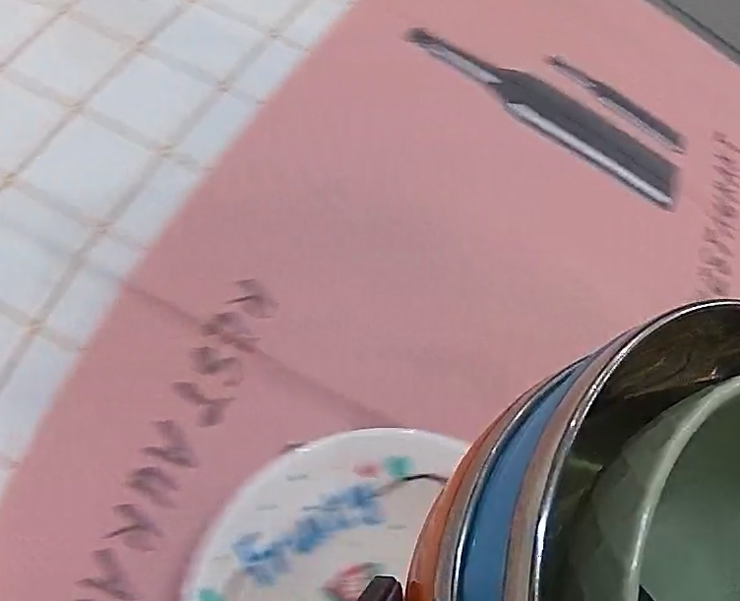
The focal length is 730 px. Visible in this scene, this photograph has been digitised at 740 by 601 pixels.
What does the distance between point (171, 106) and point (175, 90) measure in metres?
0.01

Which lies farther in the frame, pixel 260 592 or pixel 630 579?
pixel 260 592

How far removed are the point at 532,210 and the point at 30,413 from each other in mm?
241

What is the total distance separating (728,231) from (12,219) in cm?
37.5

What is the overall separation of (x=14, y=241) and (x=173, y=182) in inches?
2.74

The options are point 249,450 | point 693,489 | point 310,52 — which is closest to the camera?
point 693,489

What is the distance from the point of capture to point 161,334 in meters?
0.26

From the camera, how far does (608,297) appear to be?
13.30 inches

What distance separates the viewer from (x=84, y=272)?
0.864ft

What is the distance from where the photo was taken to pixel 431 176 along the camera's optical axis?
13.36 inches

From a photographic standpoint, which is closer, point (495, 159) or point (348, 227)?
point (348, 227)

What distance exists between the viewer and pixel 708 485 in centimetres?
15.1

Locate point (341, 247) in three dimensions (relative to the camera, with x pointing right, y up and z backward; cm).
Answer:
(-1.2, 2.2, -30.3)

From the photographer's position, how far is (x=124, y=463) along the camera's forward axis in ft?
0.77

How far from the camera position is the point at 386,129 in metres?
0.34

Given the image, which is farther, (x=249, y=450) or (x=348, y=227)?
(x=348, y=227)

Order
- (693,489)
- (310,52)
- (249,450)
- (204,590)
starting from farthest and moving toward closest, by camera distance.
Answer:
(310,52) > (249,450) > (204,590) > (693,489)

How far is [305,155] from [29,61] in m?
0.14

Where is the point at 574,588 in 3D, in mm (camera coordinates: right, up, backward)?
(32, -46, -108)

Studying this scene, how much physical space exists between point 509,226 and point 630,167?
0.345 feet

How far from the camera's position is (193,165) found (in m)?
0.30

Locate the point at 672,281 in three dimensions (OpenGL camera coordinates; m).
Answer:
(0.155, 0.013, -0.359)

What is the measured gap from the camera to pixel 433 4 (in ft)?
1.34
